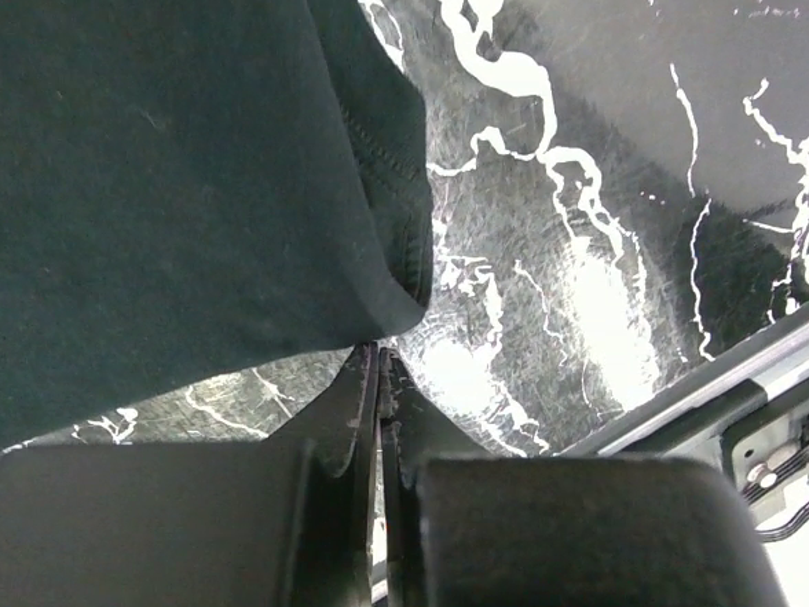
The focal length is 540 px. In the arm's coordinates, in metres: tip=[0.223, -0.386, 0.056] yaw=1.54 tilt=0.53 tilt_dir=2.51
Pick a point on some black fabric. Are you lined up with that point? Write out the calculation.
Black fabric: pixel (187, 196)
Spot straight below the gripper: (357, 320)
Gap right in the picture ≈ -0.046 m
Gap up in the picture ≈ 0.041 m
Picture right, in the arm's axes = (cos(yaw), sin(yaw)) = (cos(1.54), sin(1.54)) = (0.031, 1.000)
Picture up, in the arm's axes = (-sin(yaw), cos(yaw)) = (-1.000, 0.031)
Move = gap right × picture right + gap up × picture up = -0.046 × (0.031, 1.000) + 0.041 × (-1.000, 0.031) = (-0.042, -0.045) m
Target = tip + move = (0.223, -0.386) + (-0.042, -0.045) = (0.181, -0.431) m
Length of the move = √((-0.042)² + (-0.045)²) = 0.062 m
Lined up (within 0.02 m)? 0.062 ≥ 0.02, so no
